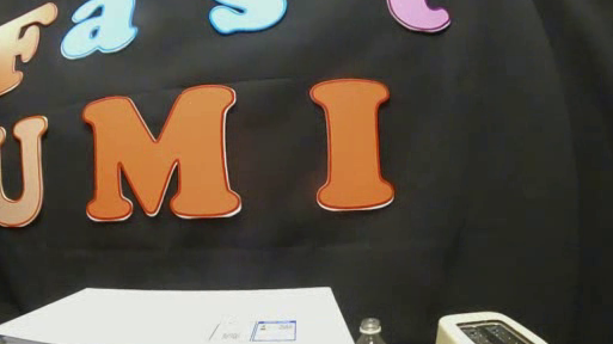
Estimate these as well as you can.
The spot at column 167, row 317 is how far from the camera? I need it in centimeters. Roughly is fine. 39 centimeters
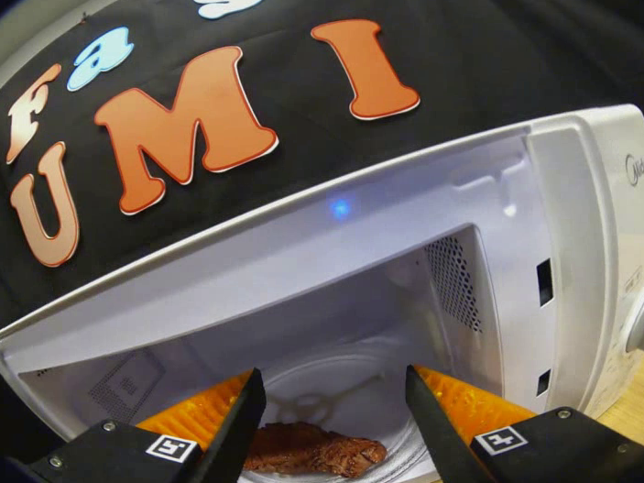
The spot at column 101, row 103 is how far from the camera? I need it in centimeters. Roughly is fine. 45 centimeters
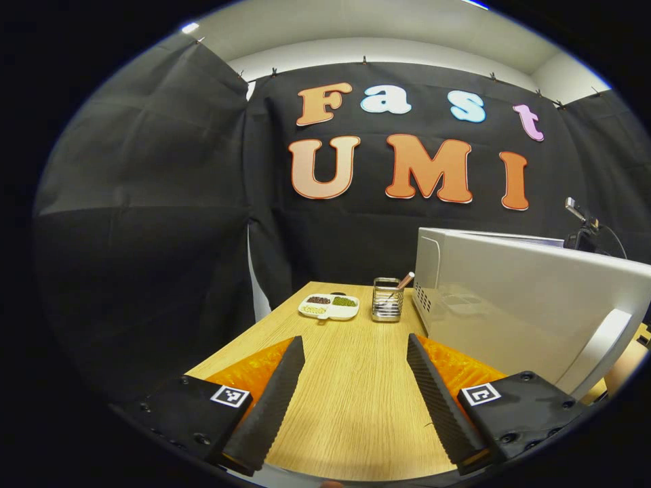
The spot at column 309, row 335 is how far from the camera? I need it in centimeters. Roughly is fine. 42 centimeters
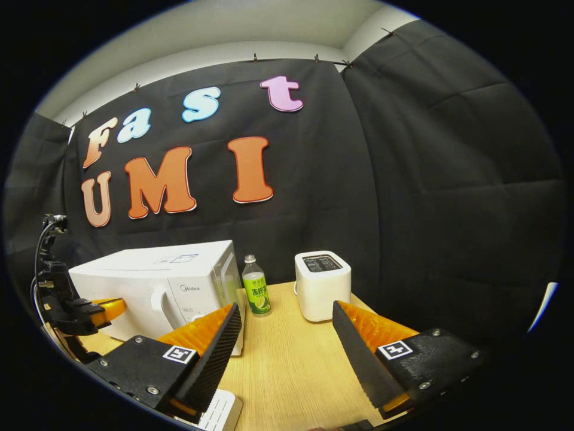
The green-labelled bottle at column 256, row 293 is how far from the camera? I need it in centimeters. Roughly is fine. 44 centimeters
